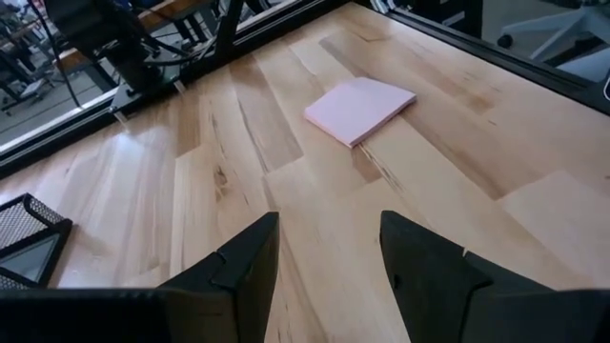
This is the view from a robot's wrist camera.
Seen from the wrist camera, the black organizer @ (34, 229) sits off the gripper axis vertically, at 111mm down.
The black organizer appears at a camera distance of 325mm.
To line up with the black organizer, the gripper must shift left.
